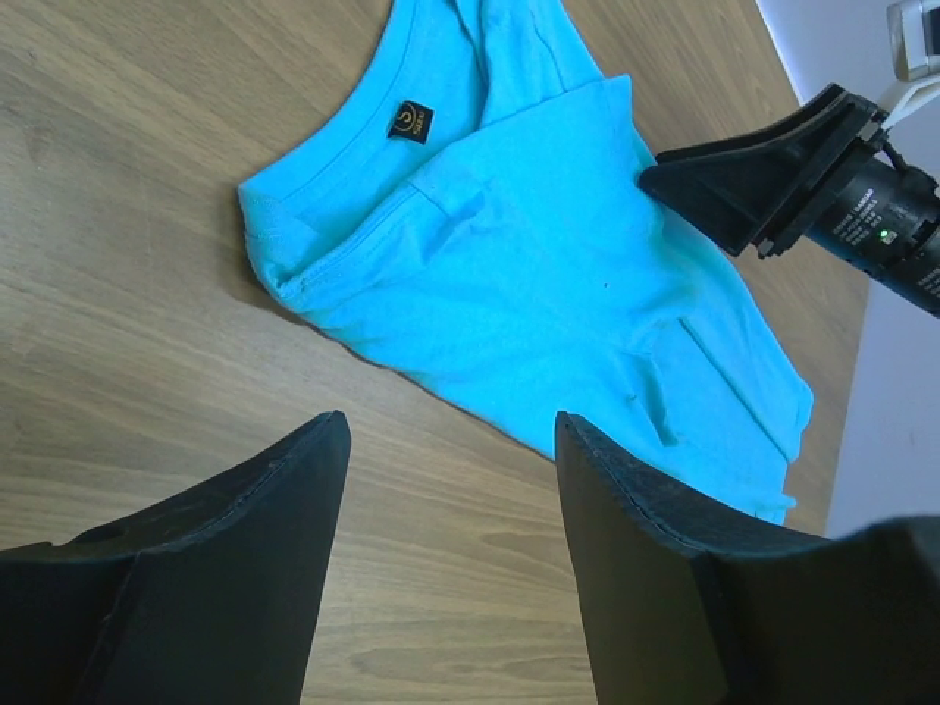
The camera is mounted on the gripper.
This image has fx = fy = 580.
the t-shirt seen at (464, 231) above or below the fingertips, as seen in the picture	above
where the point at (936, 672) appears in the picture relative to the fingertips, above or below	below
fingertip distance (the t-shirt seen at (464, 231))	15 cm
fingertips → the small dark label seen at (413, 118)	17 cm
